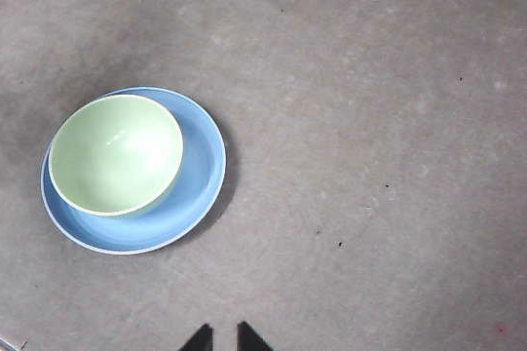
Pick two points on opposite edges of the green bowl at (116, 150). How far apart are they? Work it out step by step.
True size ≈ 12.4 cm
Edge pixels: (115, 96), (115, 214)
Apparent size = 214 − 96 = 118 px
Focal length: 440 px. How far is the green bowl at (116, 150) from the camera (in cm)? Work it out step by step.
Depth = focal length × true size ÷ apparent size = 440 × 12.4 ÷ 118 = 46.2 cm
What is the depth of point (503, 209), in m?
0.44
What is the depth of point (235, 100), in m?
0.52
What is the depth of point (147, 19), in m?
0.58
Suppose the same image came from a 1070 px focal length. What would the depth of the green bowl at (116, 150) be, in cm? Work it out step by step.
Depth = focal length × true size ÷ apparent size = 1070 × 12.4 ÷ 118 = 112.4 cm
